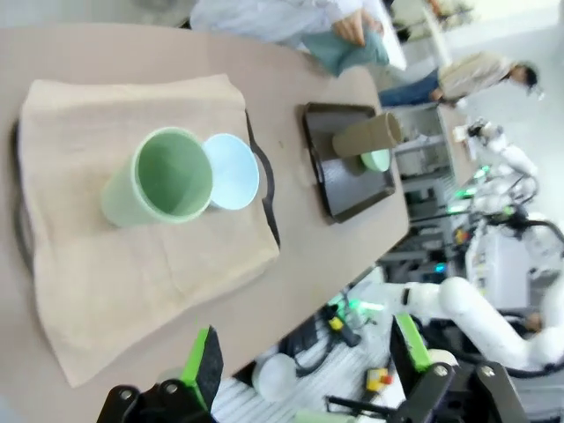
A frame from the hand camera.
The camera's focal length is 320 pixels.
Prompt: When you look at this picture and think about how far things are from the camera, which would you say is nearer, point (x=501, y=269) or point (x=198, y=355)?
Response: point (x=198, y=355)

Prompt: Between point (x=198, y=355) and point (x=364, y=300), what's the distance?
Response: 99.7 cm

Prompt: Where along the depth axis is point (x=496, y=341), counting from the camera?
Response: 74.7 cm

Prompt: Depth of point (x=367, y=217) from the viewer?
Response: 86.4 cm

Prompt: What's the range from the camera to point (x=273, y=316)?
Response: 56.9 cm

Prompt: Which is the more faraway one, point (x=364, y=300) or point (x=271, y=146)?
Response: point (x=364, y=300)

